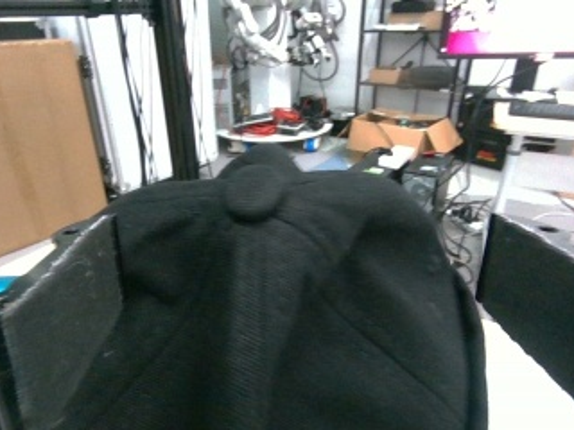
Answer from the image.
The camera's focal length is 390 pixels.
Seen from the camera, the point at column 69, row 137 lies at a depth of 185 centimeters.
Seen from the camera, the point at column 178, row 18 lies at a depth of 129 centimeters.
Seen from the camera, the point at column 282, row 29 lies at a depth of 288 centimeters.
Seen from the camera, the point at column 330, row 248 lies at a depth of 11 centimeters.
